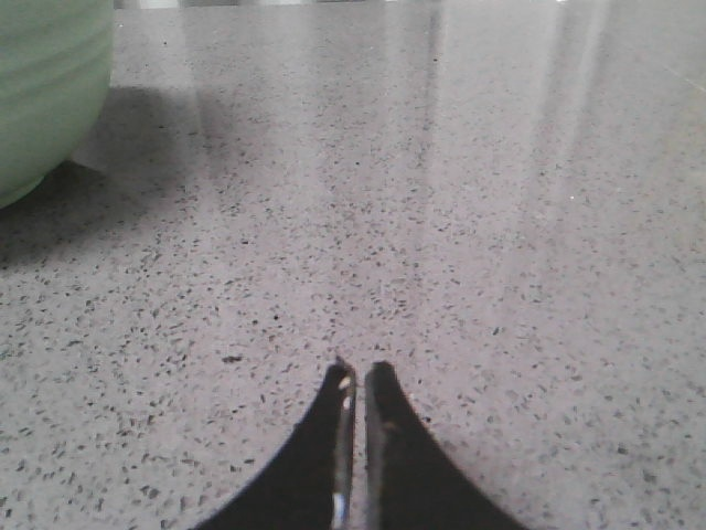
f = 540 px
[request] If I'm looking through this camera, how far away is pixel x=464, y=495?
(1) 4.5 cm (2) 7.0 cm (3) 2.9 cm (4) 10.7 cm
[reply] 2
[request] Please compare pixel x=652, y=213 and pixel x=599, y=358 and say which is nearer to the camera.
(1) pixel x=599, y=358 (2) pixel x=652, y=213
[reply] 1
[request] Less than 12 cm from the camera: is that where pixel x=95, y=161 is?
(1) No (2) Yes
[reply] 1
